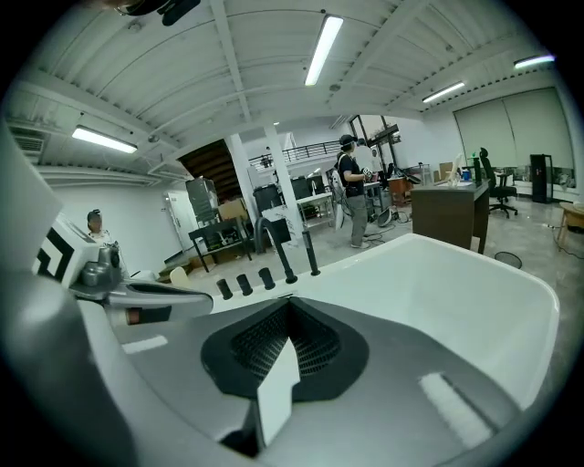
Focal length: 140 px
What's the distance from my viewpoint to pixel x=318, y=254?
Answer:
2.014 meters
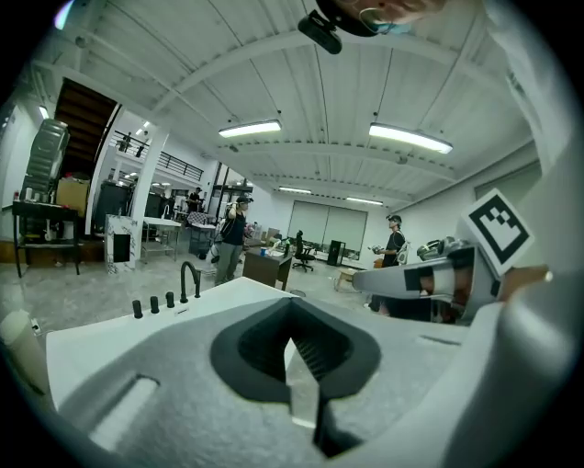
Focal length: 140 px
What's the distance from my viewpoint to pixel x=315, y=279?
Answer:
3.500 meters
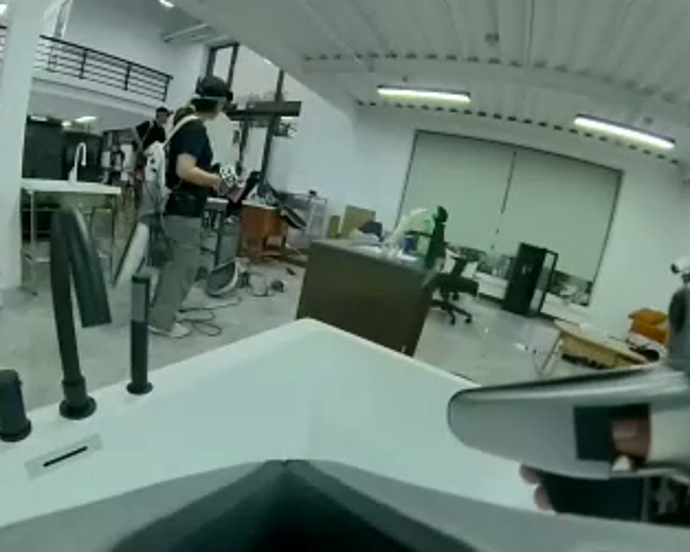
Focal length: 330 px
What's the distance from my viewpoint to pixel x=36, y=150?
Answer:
1.851 meters
